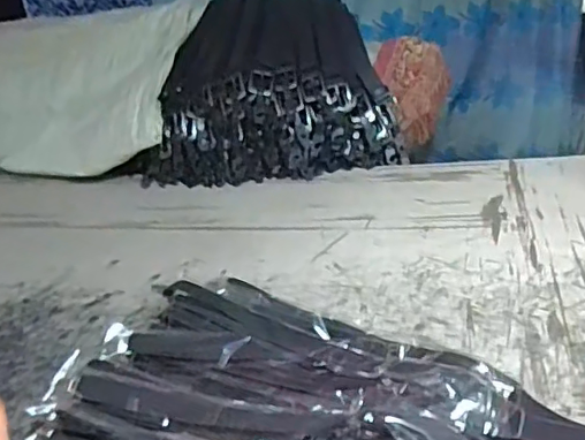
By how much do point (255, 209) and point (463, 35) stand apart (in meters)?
1.459

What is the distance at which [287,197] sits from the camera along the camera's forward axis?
1186 millimetres

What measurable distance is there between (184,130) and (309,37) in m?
0.302

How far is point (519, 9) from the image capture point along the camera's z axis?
2.201 m

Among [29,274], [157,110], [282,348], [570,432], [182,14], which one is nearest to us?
[570,432]

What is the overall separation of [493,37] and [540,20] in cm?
16.5

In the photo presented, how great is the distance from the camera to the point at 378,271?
2.976ft

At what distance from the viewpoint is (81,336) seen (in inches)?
33.30

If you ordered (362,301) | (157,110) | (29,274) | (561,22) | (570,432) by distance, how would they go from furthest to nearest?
1. (561,22)
2. (157,110)
3. (29,274)
4. (362,301)
5. (570,432)

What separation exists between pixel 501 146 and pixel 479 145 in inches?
3.25

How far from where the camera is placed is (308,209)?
3.684ft

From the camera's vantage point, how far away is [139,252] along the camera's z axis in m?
1.030

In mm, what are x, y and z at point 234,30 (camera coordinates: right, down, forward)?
(-122, -398, 1373)

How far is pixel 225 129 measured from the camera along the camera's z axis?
3.984 feet

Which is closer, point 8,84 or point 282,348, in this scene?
point 282,348

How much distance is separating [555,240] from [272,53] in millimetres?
673

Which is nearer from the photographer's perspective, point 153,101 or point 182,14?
point 153,101

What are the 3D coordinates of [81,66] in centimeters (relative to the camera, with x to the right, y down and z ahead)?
(-47.1, -34.2, 147.0)

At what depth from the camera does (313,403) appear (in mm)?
671

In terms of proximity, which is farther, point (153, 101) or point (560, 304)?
point (153, 101)

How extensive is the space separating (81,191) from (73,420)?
2.275 ft

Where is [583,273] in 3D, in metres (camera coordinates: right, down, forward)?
(0.384, 0.071, 0.829)

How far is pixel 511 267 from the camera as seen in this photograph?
2.843ft
